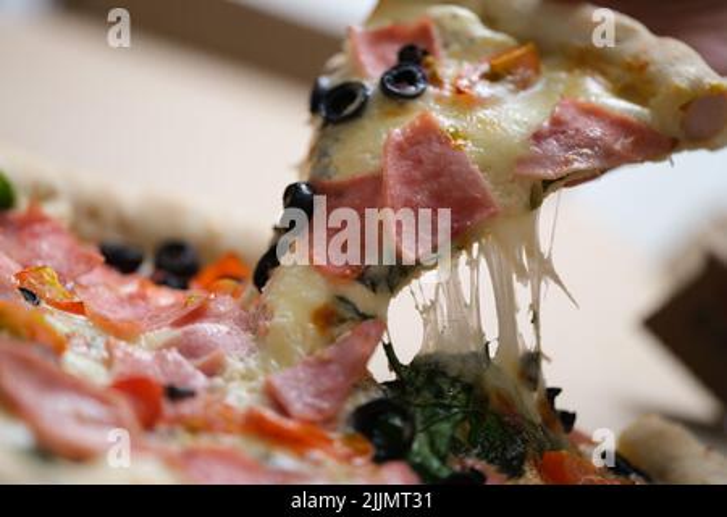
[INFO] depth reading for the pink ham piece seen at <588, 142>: 50.7 centimeters
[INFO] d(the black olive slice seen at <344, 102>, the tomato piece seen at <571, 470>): 12.4 centimeters
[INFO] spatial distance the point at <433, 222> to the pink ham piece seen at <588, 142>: 5.1 centimeters
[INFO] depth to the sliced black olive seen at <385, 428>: 46.3 centimeters
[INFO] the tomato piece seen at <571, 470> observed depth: 49.4 centimeters
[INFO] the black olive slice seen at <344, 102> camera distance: 52.2 centimeters
